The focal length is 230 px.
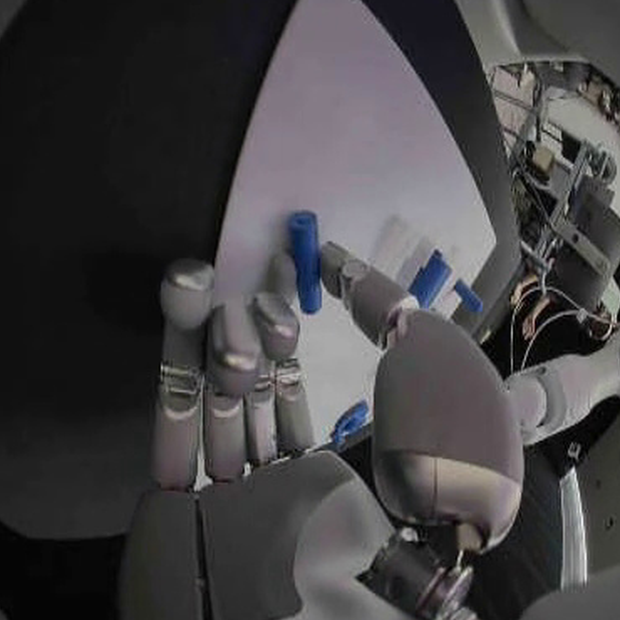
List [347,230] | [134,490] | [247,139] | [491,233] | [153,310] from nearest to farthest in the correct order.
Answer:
1. [247,139]
2. [153,310]
3. [347,230]
4. [134,490]
5. [491,233]

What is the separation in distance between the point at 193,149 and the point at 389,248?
14.2 centimetres

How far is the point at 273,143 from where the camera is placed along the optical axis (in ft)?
0.30

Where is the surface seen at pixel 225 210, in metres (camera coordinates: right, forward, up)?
(-0.039, 0.098, 0.037)

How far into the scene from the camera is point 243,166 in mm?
90

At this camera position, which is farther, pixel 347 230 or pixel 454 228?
pixel 454 228

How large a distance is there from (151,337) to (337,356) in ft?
0.53

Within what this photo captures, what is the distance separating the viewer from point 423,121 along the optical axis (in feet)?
0.39

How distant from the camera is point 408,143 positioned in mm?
124

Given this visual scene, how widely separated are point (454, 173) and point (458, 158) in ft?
0.04

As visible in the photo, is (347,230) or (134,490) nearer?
(347,230)

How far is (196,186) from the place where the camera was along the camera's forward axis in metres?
0.09

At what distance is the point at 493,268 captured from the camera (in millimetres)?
369

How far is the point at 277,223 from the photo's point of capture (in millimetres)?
113

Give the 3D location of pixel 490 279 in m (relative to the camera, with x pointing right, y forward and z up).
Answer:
(0.388, 0.392, 0.058)

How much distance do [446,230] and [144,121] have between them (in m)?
0.24

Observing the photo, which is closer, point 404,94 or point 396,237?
point 404,94

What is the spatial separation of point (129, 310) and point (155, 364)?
0.126ft

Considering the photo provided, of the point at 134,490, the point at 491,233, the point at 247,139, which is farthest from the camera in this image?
the point at 491,233

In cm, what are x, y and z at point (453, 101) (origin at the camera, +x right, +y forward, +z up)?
(10.4, 12.0, 12.6)

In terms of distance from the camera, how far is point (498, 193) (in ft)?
0.72

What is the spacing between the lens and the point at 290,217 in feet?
0.38

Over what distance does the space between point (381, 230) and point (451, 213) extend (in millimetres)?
96
